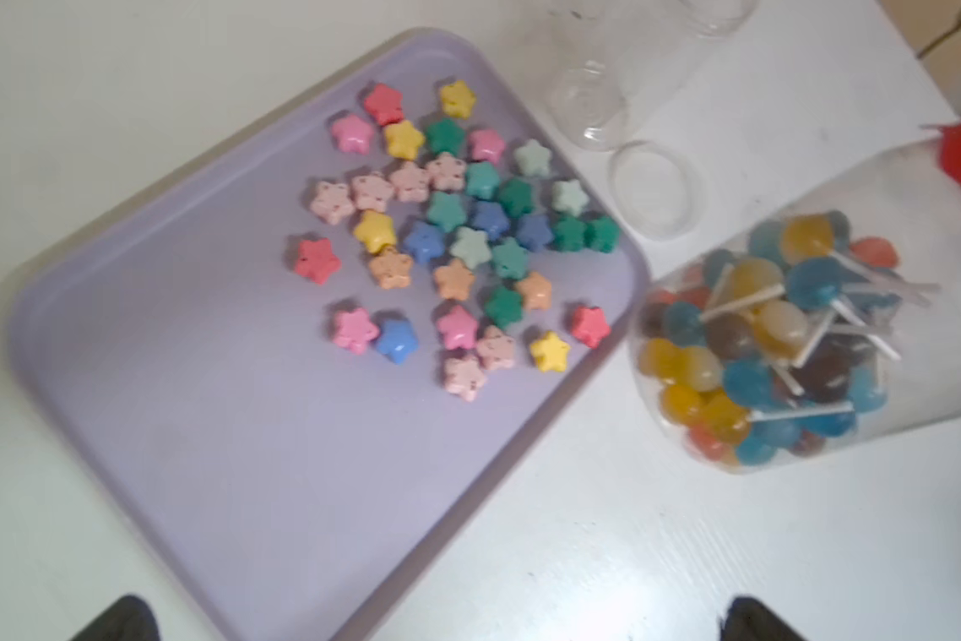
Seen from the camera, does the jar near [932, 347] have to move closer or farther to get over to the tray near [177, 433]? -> Farther.
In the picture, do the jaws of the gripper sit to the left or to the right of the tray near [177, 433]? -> Right.
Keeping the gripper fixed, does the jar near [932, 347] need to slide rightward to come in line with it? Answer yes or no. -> No.
